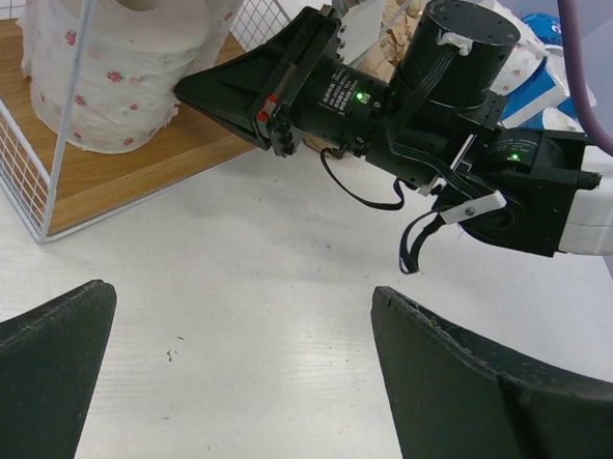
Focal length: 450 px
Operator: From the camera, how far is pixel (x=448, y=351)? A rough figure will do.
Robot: 0.09m
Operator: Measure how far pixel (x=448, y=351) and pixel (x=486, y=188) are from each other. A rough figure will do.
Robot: 0.22m
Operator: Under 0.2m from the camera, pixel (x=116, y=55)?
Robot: nope
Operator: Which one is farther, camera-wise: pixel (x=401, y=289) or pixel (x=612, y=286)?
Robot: pixel (x=612, y=286)
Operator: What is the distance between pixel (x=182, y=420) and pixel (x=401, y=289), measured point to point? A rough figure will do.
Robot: 0.28m
